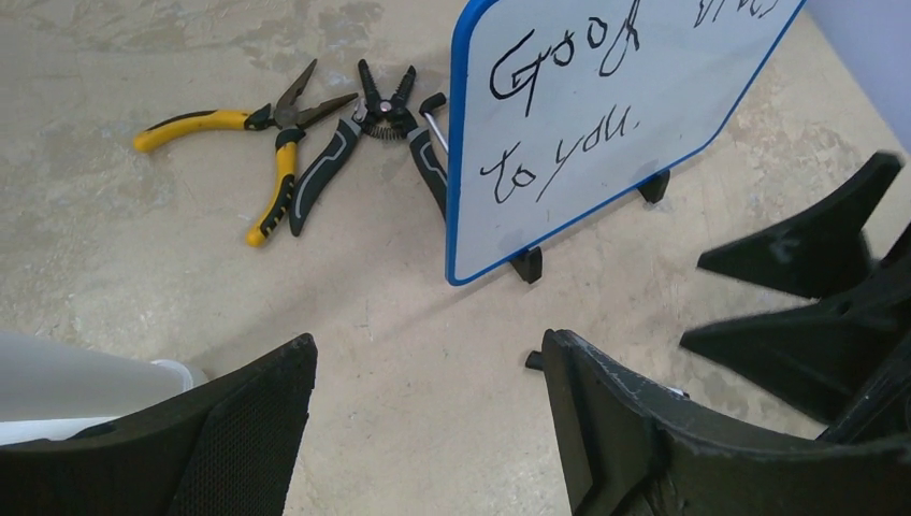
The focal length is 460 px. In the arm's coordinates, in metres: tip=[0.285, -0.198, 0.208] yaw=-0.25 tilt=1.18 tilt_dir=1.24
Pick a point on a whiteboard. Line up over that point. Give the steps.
Whiteboard: pixel (598, 85)
Going straight down, the gripper lands at: (391, 382)
Error right in the image ≈ 0.092 m
Error up in the image ≈ 0.147 m
Image right, in the arm's axes = (cos(yaw), sin(yaw)) = (cos(-0.25), sin(-0.25)) = (0.969, -0.247)
Image up, in the arm's axes = (-sin(yaw), cos(yaw)) = (0.247, 0.969)
Move = error right × image right + error up × image up = 0.092 × (0.969, -0.247) + 0.147 × (0.247, 0.969) = (0.125, 0.120) m
Target = tip + move = (0.285, -0.198) + (0.125, 0.120) = (0.410, -0.078) m
Length of the move = √(0.125² + 0.120²) = 0.173 m
Already lined up (within 0.02 m)? 0.173 ≥ 0.02, so no
